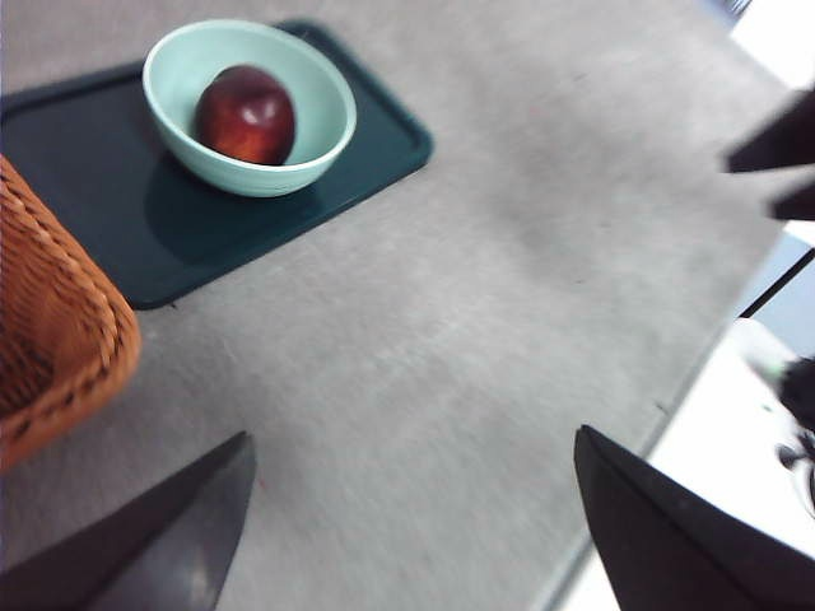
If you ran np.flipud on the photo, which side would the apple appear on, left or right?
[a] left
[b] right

[a] left

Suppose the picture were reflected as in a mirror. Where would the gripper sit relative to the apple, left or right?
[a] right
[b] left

[b] left

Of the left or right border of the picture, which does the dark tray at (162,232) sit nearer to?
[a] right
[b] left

[b] left

